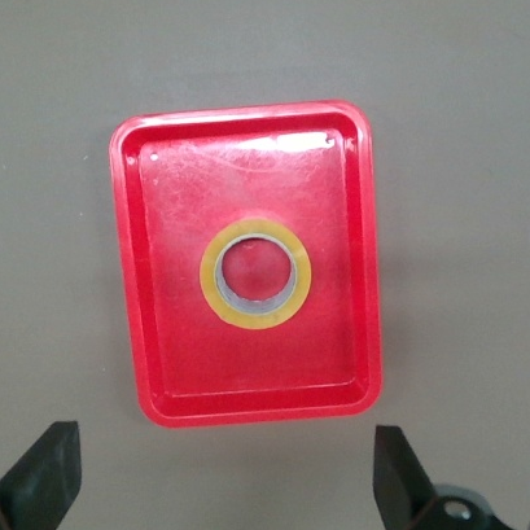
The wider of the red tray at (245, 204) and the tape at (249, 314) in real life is the red tray.
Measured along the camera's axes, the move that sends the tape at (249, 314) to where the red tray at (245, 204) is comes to 0.5 centimetres to the left, 11.4 centimetres up and 3.3 centimetres forward.
